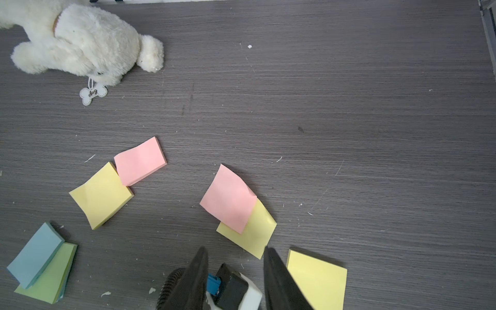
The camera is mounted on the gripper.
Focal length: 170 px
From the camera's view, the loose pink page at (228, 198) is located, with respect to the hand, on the left.
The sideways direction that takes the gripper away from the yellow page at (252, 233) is left.
